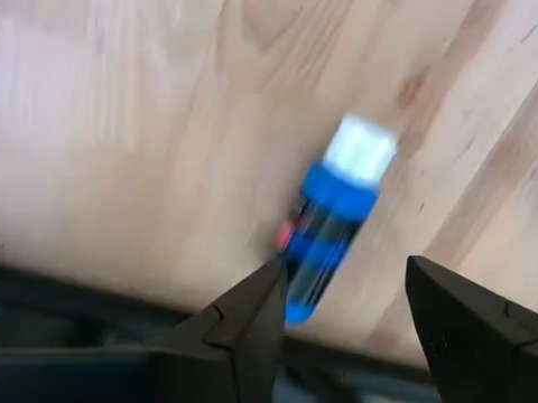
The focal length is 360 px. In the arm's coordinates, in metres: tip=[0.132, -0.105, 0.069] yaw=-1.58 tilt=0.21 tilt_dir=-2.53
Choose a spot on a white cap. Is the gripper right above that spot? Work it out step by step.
White cap: at (361, 150)
Going straight down, the gripper lands at: (311, 165)
Offset right in the image ≈ 0.023 m
Offset up in the image ≈ 0.008 m
Image right, in the arm's axes = (cos(yaw), sin(yaw)) = (cos(-1.58), sin(-1.58)) = (-0.009, -1.000)
Image up, in the arm's axes = (-sin(yaw), cos(yaw)) = (1.000, -0.009)
Move = offset right × image right + offset up × image up = 0.023 × (-0.009, -1.000) + 0.008 × (1.000, -0.009) = (0.008, -0.023) m
New position = tip + move = (0.132, -0.105) + (0.008, -0.023) = (0.140, -0.128) m
Length of the move = √(0.008² + (-0.023)²) = 0.024 m
Lined up (within 0.02 m)? 0.024 ≥ 0.02, so no
